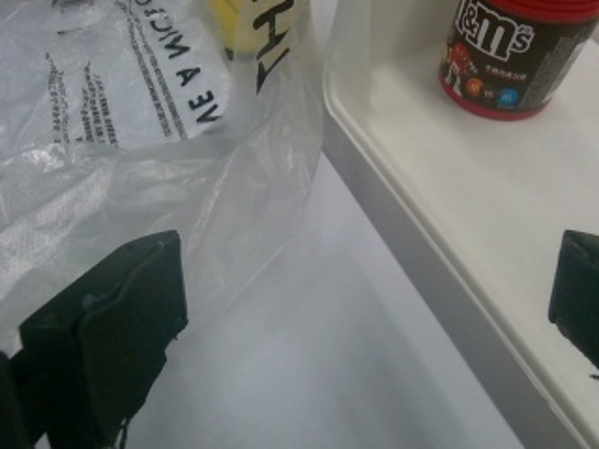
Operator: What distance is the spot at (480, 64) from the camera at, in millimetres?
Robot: 191
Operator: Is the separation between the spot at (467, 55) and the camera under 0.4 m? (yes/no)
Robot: Yes
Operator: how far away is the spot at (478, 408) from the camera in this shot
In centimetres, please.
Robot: 14.2
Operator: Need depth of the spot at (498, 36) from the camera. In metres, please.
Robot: 0.175
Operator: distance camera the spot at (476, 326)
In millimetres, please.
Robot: 140
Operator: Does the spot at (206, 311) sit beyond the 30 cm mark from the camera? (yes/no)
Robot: No
